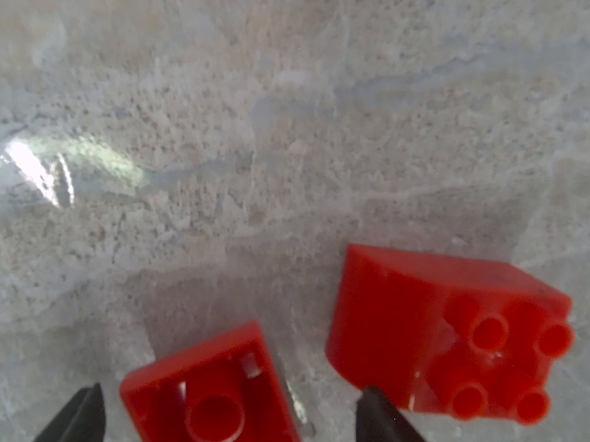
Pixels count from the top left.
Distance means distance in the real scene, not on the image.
From pixel (192, 264) to pixel (494, 67) it is 88 millimetres.
The distance from the camera to pixel (494, 67) is 103 millimetres.
The distance from the camera to pixel (192, 264) is 99 millimetres.
The distance of pixel (481, 204) from pixel (489, 20) is about 43 millimetres.
Checking pixel (73, 97) against pixel (481, 204), the one with less depth is pixel (73, 97).
